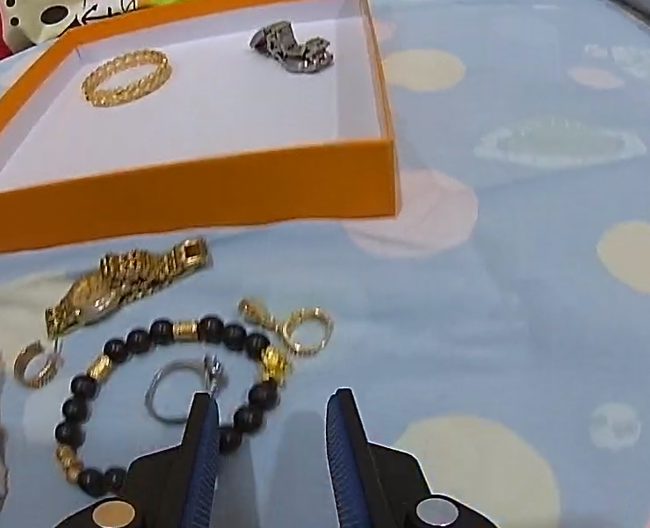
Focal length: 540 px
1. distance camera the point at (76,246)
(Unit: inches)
Looks like 8 in.
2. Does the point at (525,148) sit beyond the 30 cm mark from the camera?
no
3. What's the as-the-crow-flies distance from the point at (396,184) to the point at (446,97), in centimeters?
They're about 9 cm apart.
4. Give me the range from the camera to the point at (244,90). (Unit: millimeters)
The camera is 274 mm from the point at (244,90).
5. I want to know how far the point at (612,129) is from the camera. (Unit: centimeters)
21 cm from the camera.
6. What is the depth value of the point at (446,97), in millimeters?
Maybe 243 mm.
